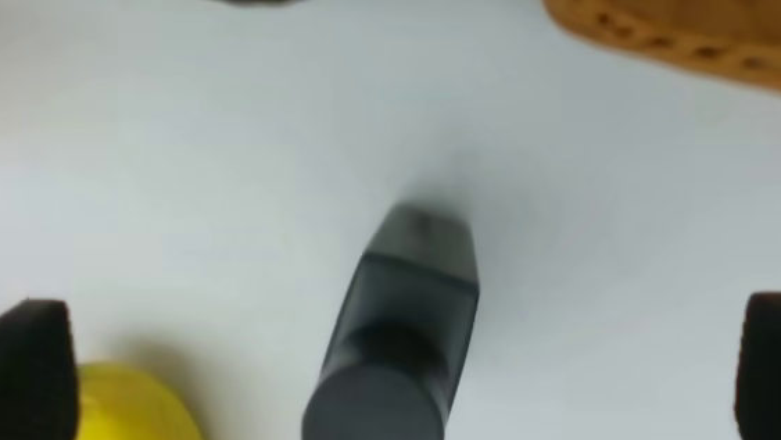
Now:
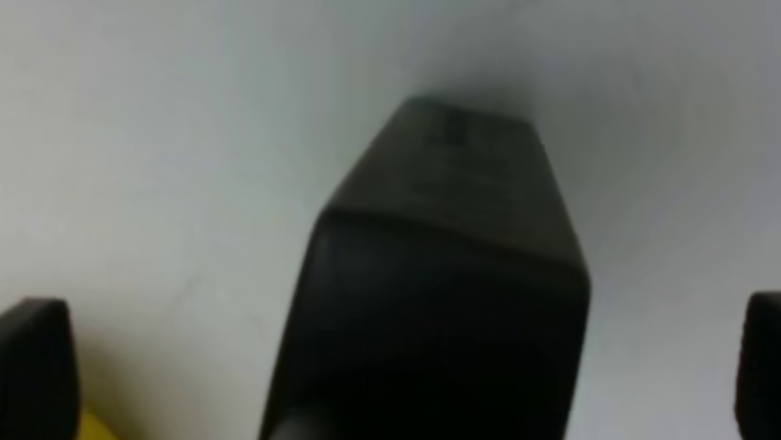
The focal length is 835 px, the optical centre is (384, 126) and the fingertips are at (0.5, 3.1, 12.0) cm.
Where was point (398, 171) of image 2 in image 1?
[394, 240]
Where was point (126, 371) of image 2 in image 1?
[194, 368]
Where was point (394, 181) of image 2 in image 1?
[392, 244]
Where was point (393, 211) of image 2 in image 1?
[393, 255]
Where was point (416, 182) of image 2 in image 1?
[405, 245]
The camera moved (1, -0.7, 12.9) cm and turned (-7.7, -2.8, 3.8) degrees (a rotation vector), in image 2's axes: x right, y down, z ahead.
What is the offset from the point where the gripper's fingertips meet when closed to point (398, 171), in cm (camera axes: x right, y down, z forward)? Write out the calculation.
Match in image 1: (394, 240)
Lens distortion: small
Without the rotation = (394, 240) rotated by (7.7, 2.8, -3.8) degrees = (438, 125)
Shift in y = 125 - 171 = -46 px
Pixels from centre = 125 - 126 = -1 px
Depth = (focal length × move down - pixels from centre × move ahead) / shift = (835 × (-0.7) - (-1) × 12.9) / (-46) = (-584.5 - (-12.9)) / (-46) = -571.6 / (-46) = 12.4 cm
Right of the camera = (x - centre x) × depth / focal length = (398 - 384) × 12.4 / 835 = 0.2 cm
Down from the camera = (y - centre y) × depth / focal length = (171 - 126) × 12.4 / 835 = 0.7 cm
From the fingertips = (right, down, depth) - fingertips = (0.2, 0.7, 12.4) - (0.5, 3.1, 12.0) = (-0.3, -2.4, 0.4) cm
If I closed now, would that point be between the fingertips? no
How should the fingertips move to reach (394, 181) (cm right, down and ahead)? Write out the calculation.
Match in image 1: (392, 244)
Lens distortion: small
Without the rotation = (392, 244) rotated by (7.7, 2.8, -3.8) degrees = (437, 129)
Shift in y = 129 - 181 = -52 px
Pixels from centre = 129 - 126 = 3 px
Depth = (focal length × move down - pixels from centre × move ahead) / shift = (835 × (-0.7) - 3 × 12.9) / (-52) = (-584.5 - 38.7) / (-52) = -623.2 / (-52) = 12.0 cm
Right of the camera = (x - centre x) × depth / focal length = (394 - 384) × 12.0 / 835 = 0.1 cm
Down from the camera = (y - centre y) × depth / focal length = (181 - 126) × 12.0 / 835 = 0.8 cm
From the fingertips = (right, down, depth) - fingertips = (0.1, 0.8, 12.0) - (0.5, 3.1, 12.0) = (-0.4, -2.3, 0.0) cm
If I closed now, would that point be between the fingertips? no
